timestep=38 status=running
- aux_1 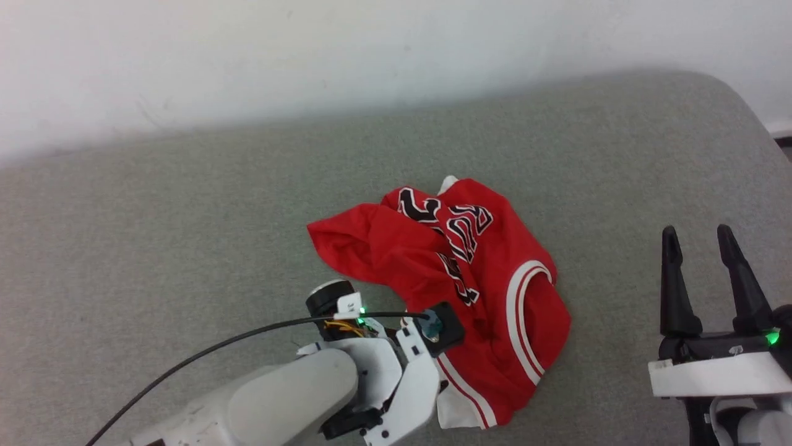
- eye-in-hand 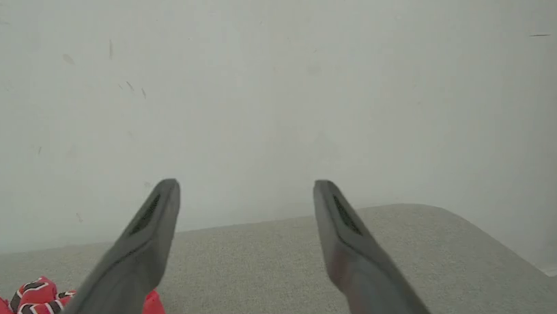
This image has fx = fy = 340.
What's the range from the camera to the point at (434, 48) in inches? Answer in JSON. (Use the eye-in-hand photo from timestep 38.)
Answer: {"answer_in": 21.6}
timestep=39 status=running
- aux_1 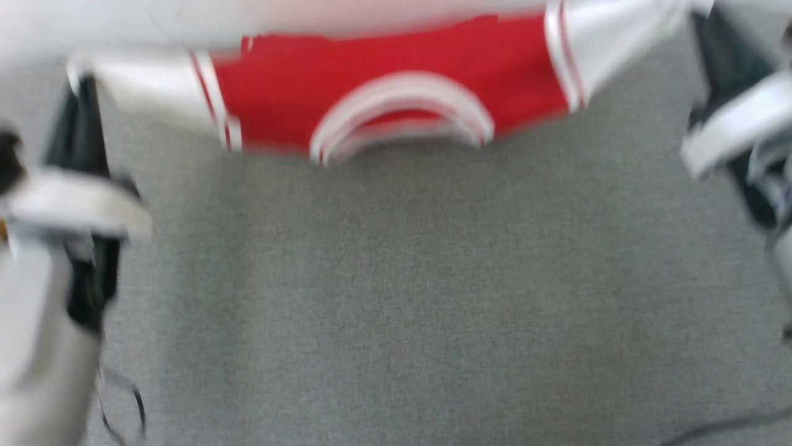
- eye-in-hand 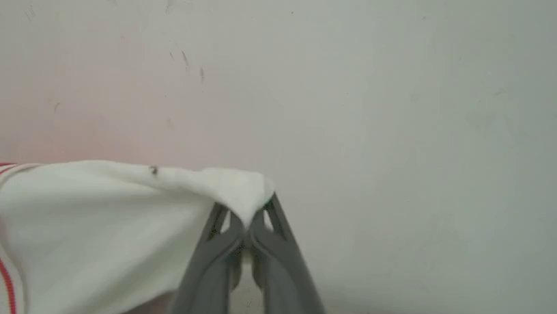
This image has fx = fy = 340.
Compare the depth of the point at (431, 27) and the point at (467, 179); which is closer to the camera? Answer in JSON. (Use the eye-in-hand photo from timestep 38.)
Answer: {"answer": "point at (431, 27)"}
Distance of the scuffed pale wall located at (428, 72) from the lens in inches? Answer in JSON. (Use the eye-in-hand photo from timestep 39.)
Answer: {"answer_in": 12.2}
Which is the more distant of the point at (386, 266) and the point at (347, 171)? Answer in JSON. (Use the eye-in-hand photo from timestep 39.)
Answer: {"answer": "point at (386, 266)"}
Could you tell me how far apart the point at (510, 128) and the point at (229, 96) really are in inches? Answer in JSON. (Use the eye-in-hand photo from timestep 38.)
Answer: {"answer_in": 20.1}
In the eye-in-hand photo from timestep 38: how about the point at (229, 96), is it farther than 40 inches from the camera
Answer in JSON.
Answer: {"answer": false}
